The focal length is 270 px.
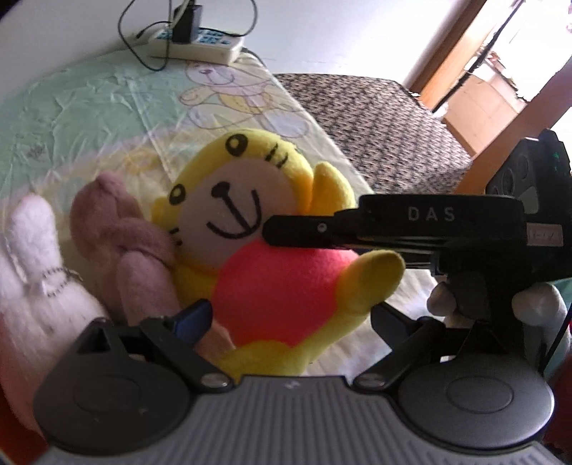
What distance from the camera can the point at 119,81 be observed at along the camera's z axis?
11.04 inches

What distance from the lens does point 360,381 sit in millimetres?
60

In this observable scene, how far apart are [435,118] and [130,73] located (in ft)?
3.221

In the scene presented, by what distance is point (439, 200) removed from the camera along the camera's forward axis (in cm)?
9.2

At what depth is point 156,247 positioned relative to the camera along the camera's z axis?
0.151 m

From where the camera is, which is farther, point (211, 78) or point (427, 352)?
point (211, 78)

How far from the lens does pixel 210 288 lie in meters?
0.157

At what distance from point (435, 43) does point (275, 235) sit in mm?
1156

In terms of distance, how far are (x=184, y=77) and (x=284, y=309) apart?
367 millimetres

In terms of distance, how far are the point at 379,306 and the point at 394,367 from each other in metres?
0.061

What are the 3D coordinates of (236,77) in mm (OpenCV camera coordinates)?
(-91, -248, 350)

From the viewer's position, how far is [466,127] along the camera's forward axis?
5.767 feet

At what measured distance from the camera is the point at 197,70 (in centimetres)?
33.5

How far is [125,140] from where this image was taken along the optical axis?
0.241 metres

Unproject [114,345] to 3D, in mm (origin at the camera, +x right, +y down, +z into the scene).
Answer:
(-56, 33, 65)

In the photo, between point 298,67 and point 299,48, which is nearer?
point 299,48

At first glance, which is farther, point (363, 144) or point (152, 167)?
point (363, 144)

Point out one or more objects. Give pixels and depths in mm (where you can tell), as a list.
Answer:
- dark patterned mattress (375,124): 640 mm
- mauve plush (121,242): 146 mm
- cartoon bedsheet (89,107): 244 mm
- white plush (39,267)
